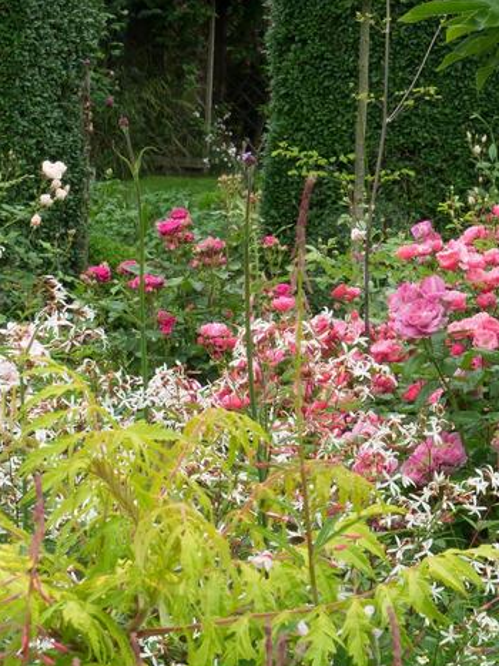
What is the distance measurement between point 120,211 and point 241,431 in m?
9.79

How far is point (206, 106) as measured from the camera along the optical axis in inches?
670

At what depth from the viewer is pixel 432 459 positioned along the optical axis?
3.39 metres

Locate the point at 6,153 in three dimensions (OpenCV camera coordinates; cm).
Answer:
(-153, -113, 928)

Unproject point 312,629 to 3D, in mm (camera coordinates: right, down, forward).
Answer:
(76, 352, 1762)

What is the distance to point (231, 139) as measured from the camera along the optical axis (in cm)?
1667

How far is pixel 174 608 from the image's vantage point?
1.82 metres

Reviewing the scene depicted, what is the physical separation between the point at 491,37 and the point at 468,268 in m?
1.44

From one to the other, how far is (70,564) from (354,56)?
842 cm

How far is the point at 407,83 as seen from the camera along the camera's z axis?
32.4 ft

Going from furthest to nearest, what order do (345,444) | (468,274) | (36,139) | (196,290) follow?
(36,139), (196,290), (468,274), (345,444)

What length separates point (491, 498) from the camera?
151 inches

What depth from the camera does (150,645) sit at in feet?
7.24

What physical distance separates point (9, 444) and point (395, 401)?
2.26 m

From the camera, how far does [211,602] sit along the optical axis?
178cm

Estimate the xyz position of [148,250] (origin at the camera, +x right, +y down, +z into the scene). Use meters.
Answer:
(-0.58, -0.48, 8.52)

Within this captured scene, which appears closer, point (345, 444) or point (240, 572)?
point (240, 572)

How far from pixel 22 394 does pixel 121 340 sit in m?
3.15

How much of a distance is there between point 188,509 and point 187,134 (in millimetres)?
15484

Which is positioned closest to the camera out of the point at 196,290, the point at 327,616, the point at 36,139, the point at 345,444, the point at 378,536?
the point at 327,616

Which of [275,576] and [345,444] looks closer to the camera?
[275,576]

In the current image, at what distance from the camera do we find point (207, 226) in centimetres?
1068

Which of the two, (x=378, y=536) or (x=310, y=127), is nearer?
(x=378, y=536)
